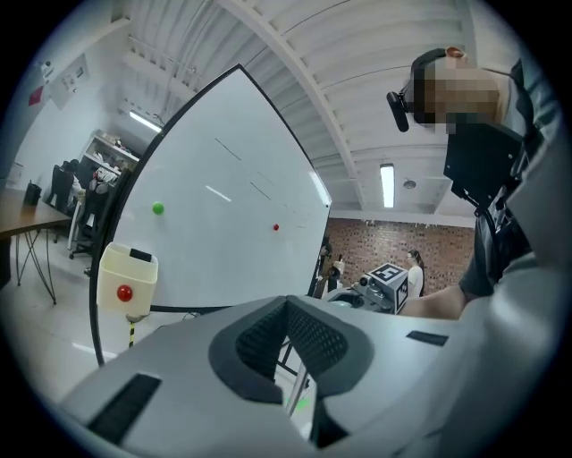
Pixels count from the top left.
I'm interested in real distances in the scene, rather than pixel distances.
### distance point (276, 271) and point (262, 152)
2.2 feet.

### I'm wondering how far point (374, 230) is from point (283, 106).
12.3 feet.

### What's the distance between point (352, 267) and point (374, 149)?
9.8 feet.

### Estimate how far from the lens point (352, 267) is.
11.5 feet.

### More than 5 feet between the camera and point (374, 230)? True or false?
True.

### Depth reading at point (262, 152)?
2.0 feet.

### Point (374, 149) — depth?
6.8 feet.

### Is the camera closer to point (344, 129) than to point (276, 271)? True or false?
False.

